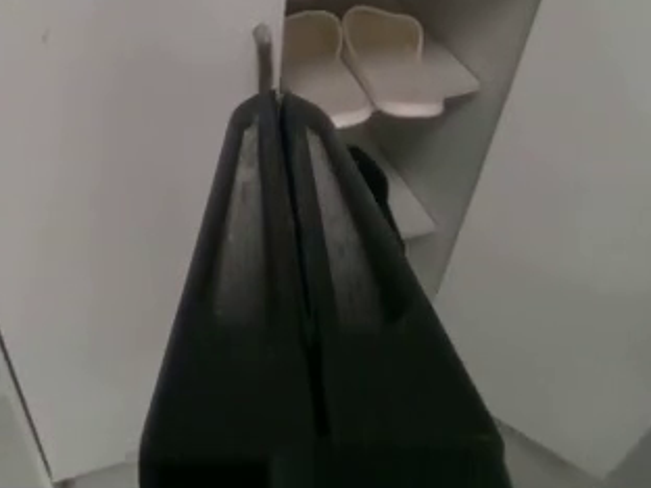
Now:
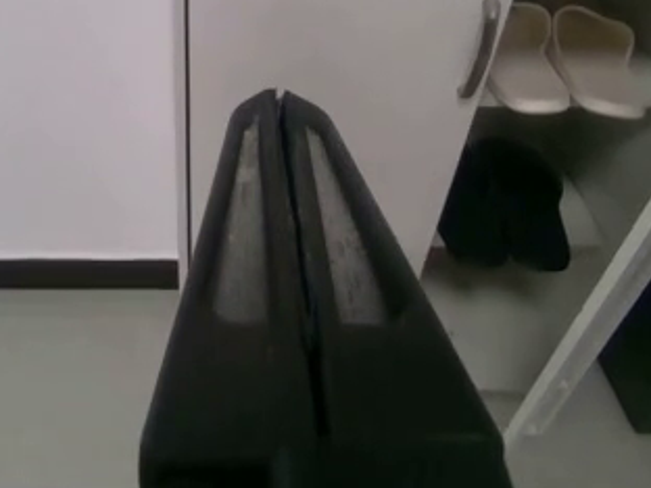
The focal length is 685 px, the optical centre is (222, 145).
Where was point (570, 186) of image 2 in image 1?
[397, 180]
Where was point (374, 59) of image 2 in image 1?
[149, 111]
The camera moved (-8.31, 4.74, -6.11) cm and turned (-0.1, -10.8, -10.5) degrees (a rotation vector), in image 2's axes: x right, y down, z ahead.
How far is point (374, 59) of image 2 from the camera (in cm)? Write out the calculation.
Match in image 1: (149, 111)
Lens distortion: small
Without the rotation = (149, 111) rotated by (0.1, 10.8, 10.5) degrees = (285, 109)
Parallax in x = 285 - 374 = -89 px
Pixels from centre = 285 - 222 = 63 px
Depth = (focal length × move right - pixels from centre × move ahead) / parallax = (685 × (-8.31) - 63 × (-6.11)) / (-89) = (-5692.35 - (-384.93)) / (-89) = -5307.42 / (-89) = 59.6 cm
